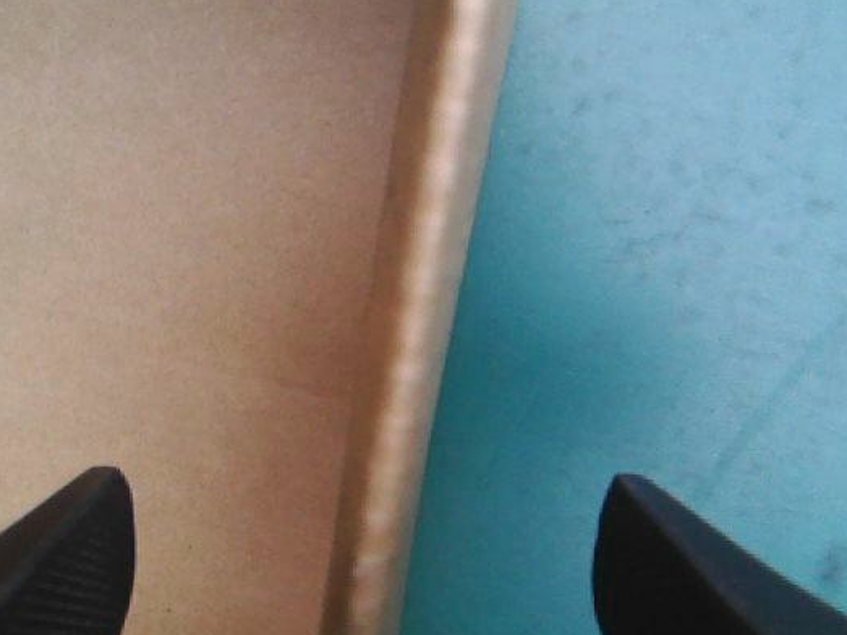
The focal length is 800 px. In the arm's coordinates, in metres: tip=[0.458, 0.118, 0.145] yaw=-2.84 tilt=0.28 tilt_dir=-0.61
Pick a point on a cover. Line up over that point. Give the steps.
Cover: pixel (420, 258)
Going straight down, the gripper lands at: (407, 425)
Gap right in the picture ≈ 0.002 m
Gap up in the picture ≈ 0.037 m
Picture right, in the arm's axes = (cos(yaw), sin(yaw)) = (cos(-2.84), sin(-2.84)) = (-0.955, -0.297)
Picture up, in the arm's axes = (-sin(yaw), cos(yaw)) = (0.297, -0.955)
Move = gap right × picture right + gap up × picture up = 0.002 × (-0.955, -0.297) + 0.037 × (0.297, -0.955) = (0.009, -0.036) m
New position = tip + move = (0.458, 0.118) + (0.009, -0.036) = (0.467, 0.082) m
Length of the move = √(0.009² + (-0.036)²) = 0.037 m
Lined up to begin with (within 0.02 m)? 0.037 ≥ 0.02, so no
